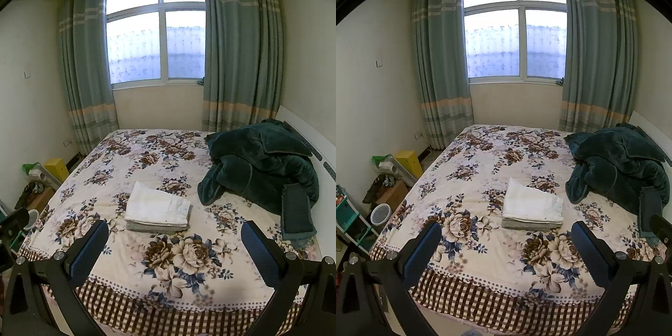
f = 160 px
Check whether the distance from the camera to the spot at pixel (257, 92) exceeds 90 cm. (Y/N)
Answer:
Y
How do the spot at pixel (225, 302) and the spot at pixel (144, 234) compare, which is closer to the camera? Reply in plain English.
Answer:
The spot at pixel (225, 302) is closest.
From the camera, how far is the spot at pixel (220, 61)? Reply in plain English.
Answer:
128.1 cm or so.
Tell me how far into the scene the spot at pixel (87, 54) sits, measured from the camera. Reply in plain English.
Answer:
Roughly 138.0 cm.
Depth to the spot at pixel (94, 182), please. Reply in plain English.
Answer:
It's about 108.0 cm away.
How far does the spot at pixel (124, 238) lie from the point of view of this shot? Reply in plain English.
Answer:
Depth: 72.1 cm.
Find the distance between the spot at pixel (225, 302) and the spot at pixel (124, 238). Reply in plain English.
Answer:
I get 56.6 cm.
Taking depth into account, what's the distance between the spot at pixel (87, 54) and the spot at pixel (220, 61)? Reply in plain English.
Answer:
Roughly 153.9 cm in a straight line.
